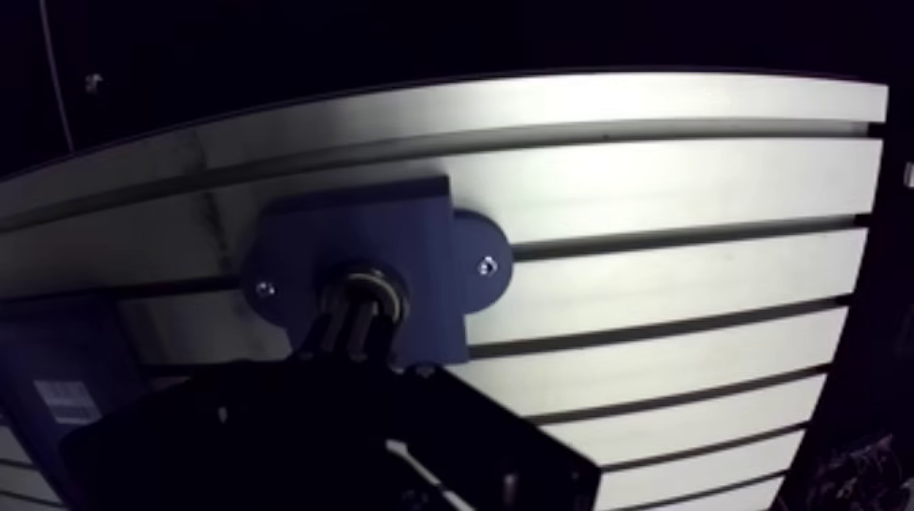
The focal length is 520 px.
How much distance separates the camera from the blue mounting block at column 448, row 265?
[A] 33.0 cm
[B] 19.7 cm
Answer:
[B]
